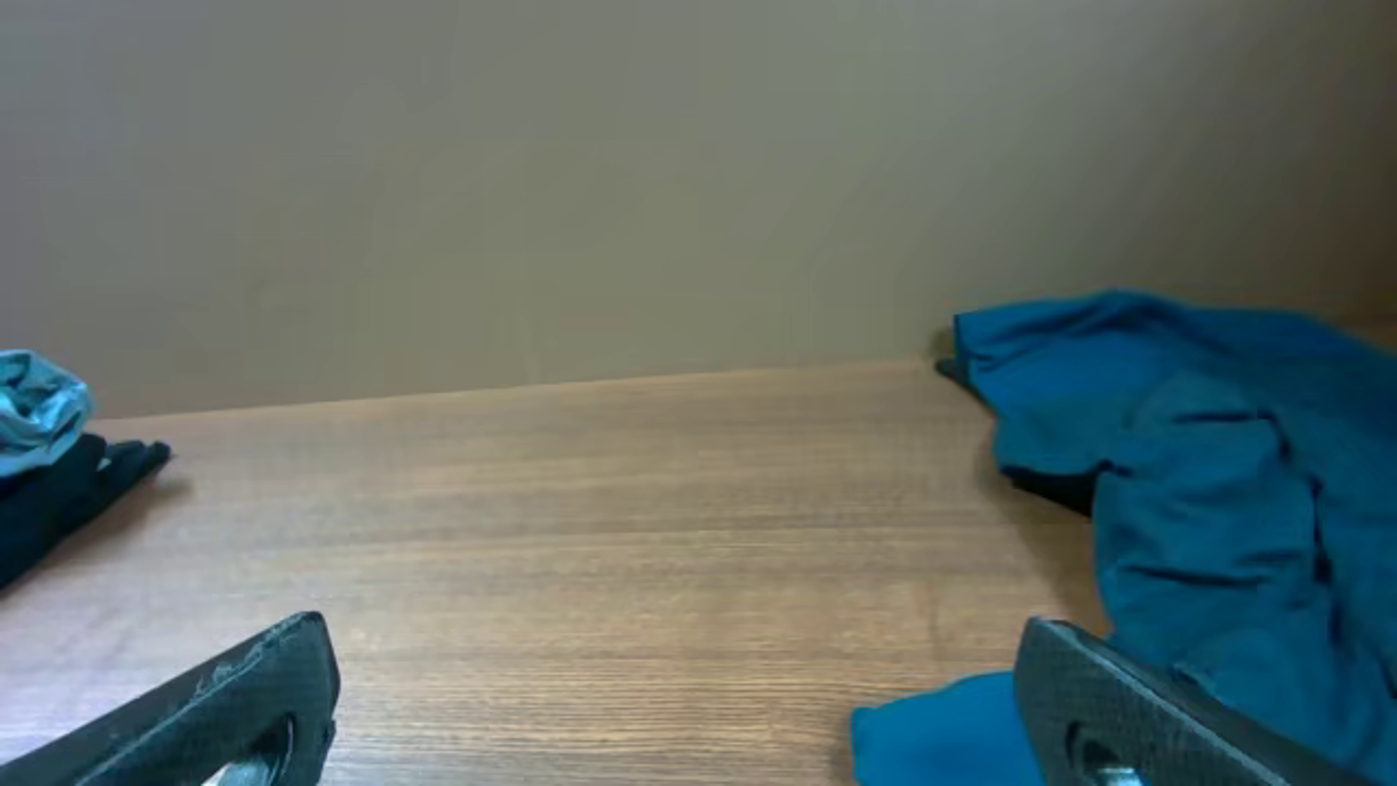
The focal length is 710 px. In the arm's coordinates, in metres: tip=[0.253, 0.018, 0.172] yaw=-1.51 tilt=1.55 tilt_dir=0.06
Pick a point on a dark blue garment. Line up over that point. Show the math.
Dark blue garment: pixel (1210, 413)
Where the gripper would land: below the picture
Error right in the picture: about 0.270 m
Error up in the picture: about 0.276 m
Picture right, in the arm's axes = (cos(yaw), sin(yaw)) = (cos(-1.51), sin(-1.51)) = (0.061, -0.998)
Picture up, in the arm's axes = (-sin(yaw), cos(yaw)) = (0.998, 0.061)
Move = error right * picture right + error up * picture up = 0.270 * (0.061, -0.998) + 0.276 * (0.998, 0.061) = (0.292, -0.253) m
New position = tip + move = (0.253, 0.018) + (0.292, -0.253) = (0.545, -0.235) m
Distance to move = sqrt(0.292^2 + (-0.253)^2) = 0.386 m
Lined up before moving (within 0.02 m)? 0.386 >= 0.02, so no
